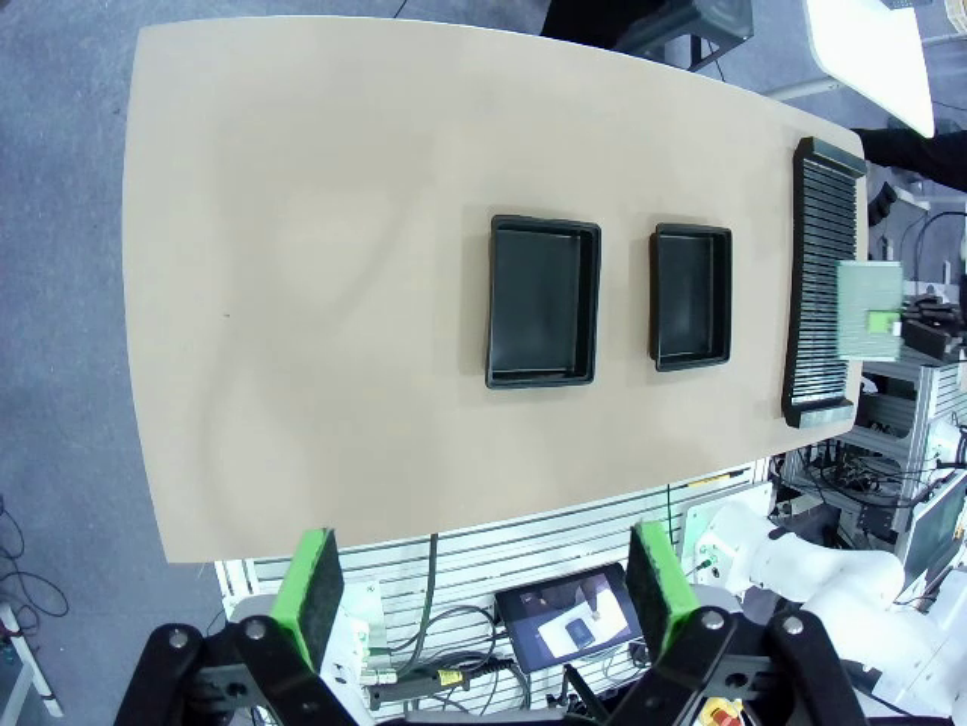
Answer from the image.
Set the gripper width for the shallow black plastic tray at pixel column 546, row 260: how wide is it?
127 mm

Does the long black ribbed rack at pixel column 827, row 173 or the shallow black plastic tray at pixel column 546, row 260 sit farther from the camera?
the long black ribbed rack

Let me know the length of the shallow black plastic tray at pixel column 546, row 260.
189 mm

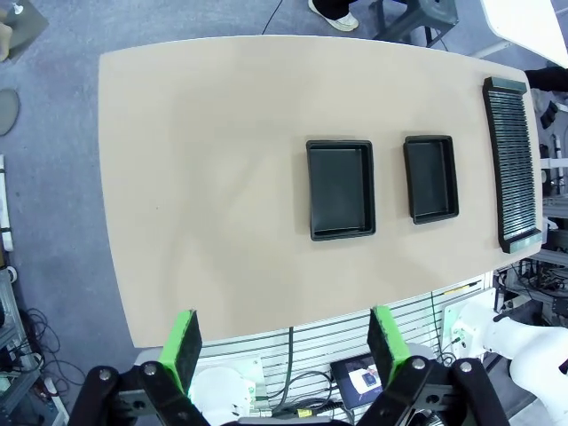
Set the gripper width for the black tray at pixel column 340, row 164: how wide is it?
127 mm

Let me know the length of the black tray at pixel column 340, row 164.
188 mm

